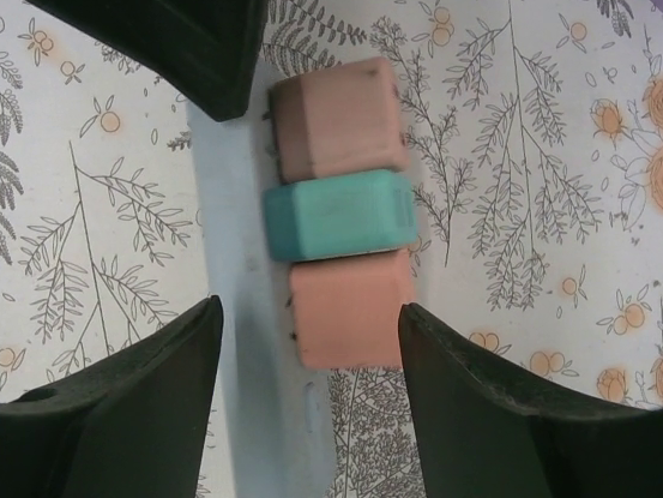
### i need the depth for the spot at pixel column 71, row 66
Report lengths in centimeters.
19.6

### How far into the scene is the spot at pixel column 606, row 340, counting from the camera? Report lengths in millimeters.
250

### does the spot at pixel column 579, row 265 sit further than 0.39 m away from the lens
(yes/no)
no

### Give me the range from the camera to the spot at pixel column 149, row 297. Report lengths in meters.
0.201

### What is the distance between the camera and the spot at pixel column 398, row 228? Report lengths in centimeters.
15.9

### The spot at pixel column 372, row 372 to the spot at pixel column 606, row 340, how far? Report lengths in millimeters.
128

